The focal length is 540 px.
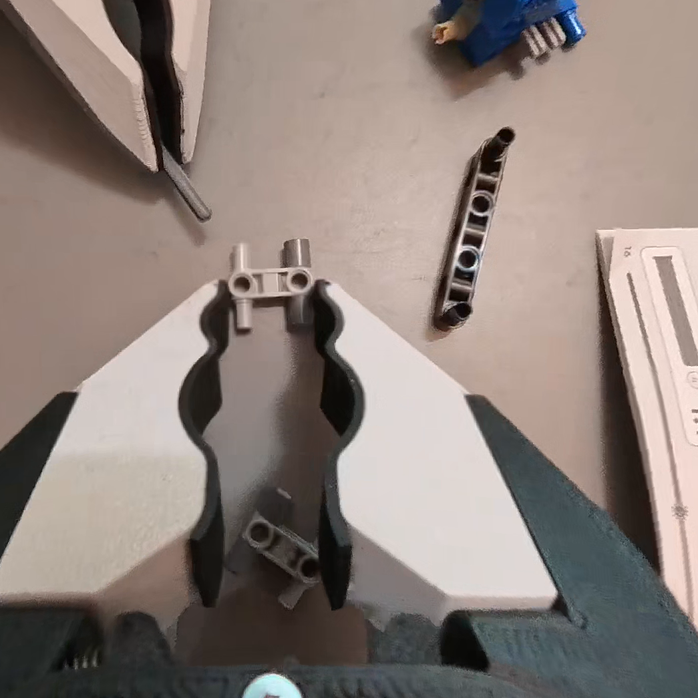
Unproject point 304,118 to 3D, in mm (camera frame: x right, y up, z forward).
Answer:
(-14, 69, 159)

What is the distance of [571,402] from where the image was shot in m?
0.161

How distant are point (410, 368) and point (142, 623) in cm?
6.2

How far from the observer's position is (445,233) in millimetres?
161

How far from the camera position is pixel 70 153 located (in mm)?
151

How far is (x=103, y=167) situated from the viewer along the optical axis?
0.152 m

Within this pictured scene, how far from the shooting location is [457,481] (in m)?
0.081

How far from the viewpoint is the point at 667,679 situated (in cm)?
6.2

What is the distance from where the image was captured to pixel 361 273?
0.158 meters

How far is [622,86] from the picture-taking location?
16.9cm

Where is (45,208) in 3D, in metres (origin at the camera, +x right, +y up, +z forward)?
(-0.092, 0.042, 0.149)

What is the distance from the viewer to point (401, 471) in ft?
0.267

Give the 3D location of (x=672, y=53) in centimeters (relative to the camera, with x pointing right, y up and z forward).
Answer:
(9.3, 8.7, 17.1)
